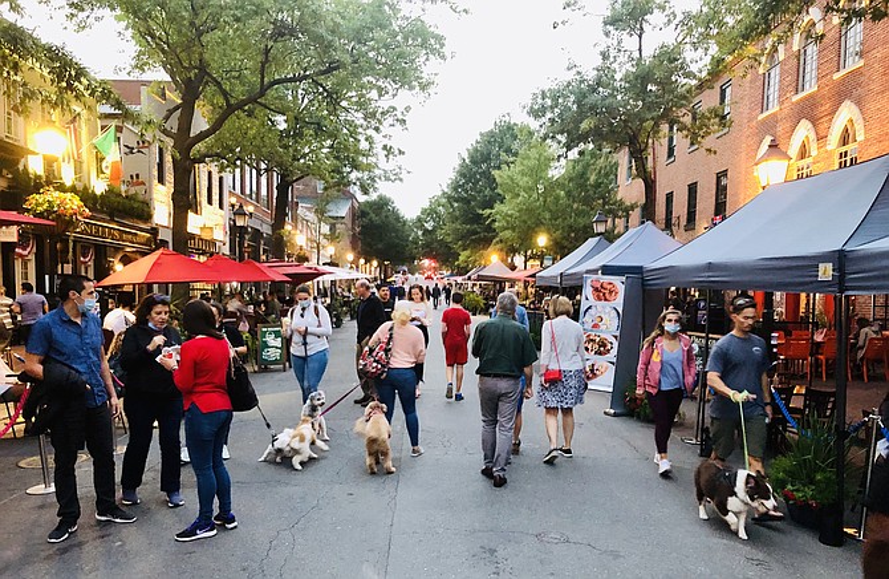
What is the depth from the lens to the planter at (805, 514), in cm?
506.2
